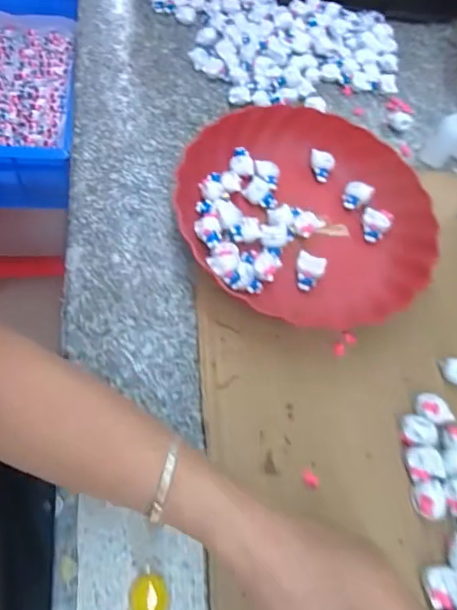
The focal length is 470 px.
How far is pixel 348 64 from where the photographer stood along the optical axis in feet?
1.930

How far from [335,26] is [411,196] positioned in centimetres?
28.8

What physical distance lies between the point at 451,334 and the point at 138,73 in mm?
456

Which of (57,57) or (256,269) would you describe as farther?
(57,57)

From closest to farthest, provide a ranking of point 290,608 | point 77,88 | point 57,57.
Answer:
1. point 290,608
2. point 77,88
3. point 57,57

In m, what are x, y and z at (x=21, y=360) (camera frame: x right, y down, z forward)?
(-0.131, 0.032, 0.291)

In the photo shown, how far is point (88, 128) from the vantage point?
1.612ft

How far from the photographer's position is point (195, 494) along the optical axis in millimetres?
301

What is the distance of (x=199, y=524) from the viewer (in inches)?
11.94

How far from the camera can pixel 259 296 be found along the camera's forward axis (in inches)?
17.89

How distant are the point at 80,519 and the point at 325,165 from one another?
1.317 feet

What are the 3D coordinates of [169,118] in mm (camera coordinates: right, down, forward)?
(-71, -225, 521)

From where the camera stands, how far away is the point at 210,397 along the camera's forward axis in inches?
16.37

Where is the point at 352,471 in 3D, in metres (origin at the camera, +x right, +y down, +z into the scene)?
(0.092, 0.122, 0.421)

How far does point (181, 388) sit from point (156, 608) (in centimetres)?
14.3

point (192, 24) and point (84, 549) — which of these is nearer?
point (84, 549)

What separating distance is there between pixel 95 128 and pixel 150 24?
0.212 meters

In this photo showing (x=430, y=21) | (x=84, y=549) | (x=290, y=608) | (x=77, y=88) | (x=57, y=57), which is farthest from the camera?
(x=57, y=57)

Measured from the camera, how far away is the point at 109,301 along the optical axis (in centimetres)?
42.8

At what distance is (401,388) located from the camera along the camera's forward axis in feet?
1.509

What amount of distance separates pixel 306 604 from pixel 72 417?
15.6cm

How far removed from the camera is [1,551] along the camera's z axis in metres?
0.448

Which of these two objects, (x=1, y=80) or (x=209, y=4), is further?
(x=1, y=80)
